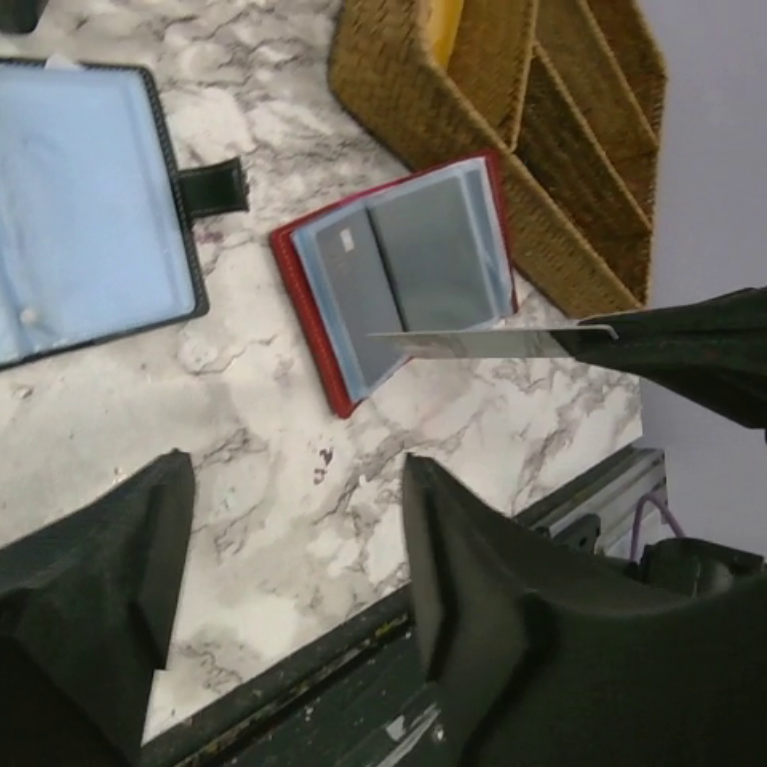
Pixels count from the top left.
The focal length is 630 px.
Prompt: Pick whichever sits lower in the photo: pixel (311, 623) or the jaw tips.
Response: pixel (311, 623)

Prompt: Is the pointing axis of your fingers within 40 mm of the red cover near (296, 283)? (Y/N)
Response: N

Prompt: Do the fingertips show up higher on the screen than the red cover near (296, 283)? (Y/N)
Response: N

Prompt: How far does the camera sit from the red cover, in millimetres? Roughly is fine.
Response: 307

